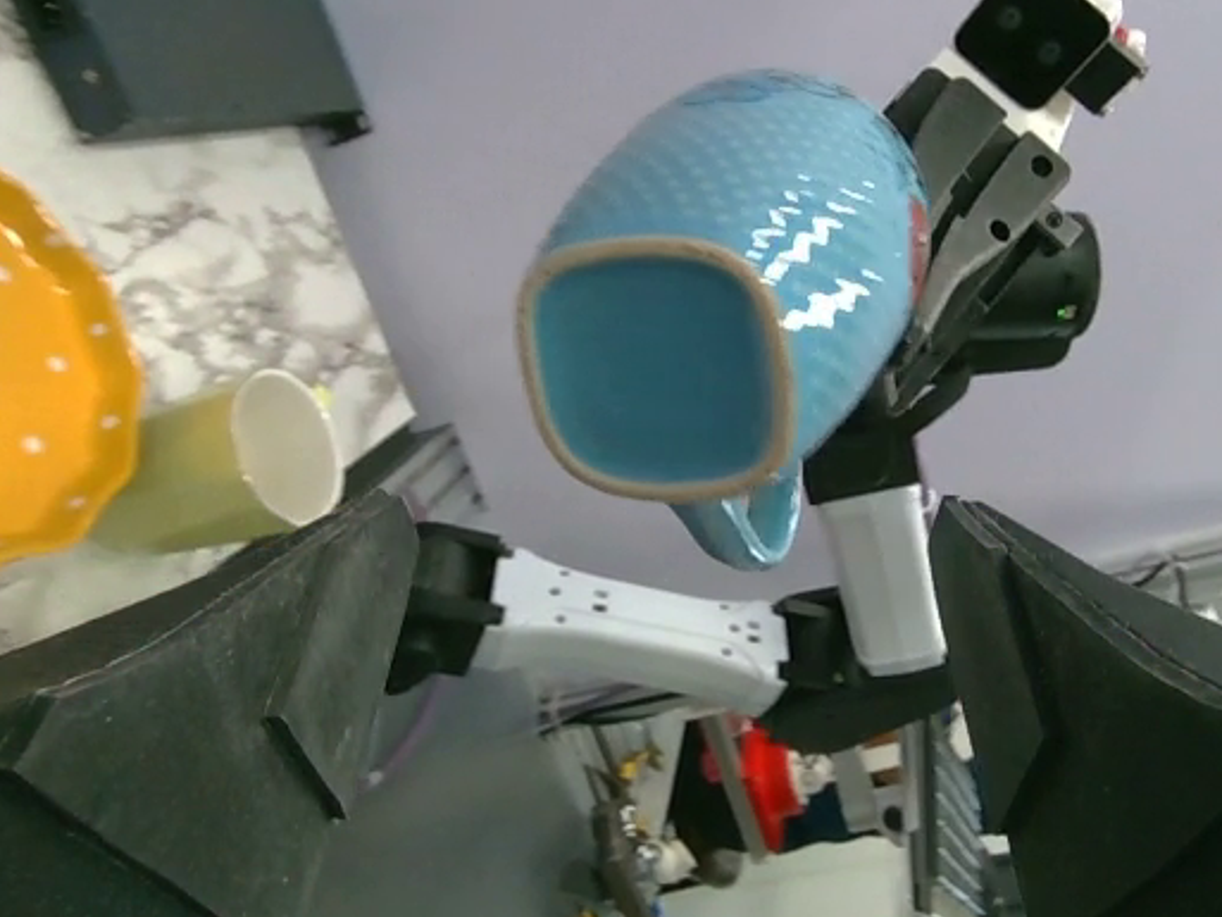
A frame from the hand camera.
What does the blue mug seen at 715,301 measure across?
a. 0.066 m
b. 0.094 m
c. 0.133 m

a

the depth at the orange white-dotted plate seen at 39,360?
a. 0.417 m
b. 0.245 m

a

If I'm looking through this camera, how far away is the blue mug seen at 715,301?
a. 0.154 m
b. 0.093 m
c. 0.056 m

a

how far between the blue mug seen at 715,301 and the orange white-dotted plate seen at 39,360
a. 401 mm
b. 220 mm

a

